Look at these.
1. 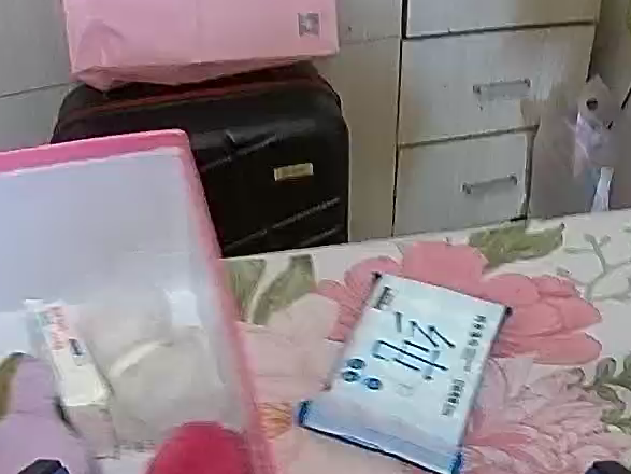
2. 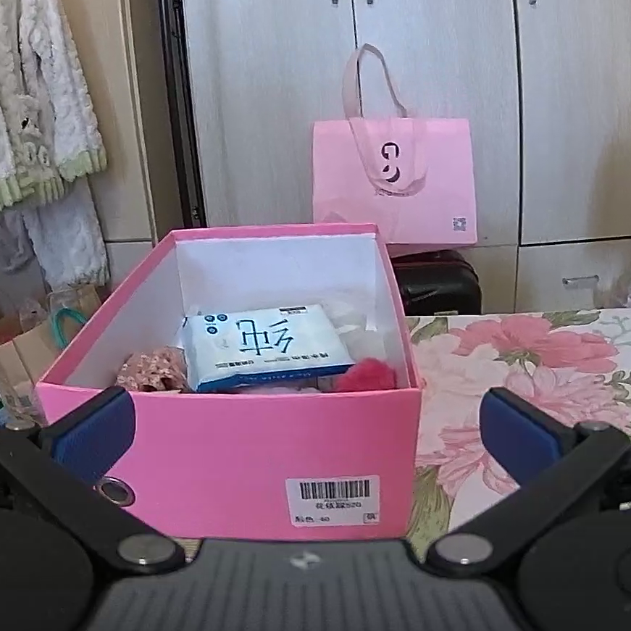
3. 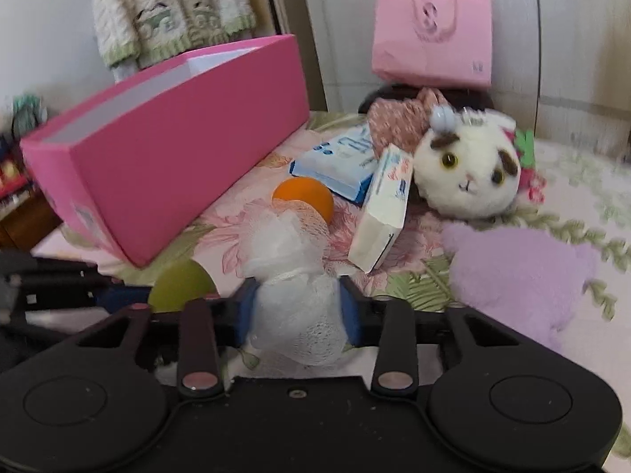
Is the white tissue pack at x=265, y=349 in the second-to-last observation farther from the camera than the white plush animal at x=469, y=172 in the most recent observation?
yes

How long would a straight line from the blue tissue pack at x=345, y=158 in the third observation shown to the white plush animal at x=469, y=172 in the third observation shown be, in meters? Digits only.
0.115

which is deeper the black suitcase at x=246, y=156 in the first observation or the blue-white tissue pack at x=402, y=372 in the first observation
black suitcase

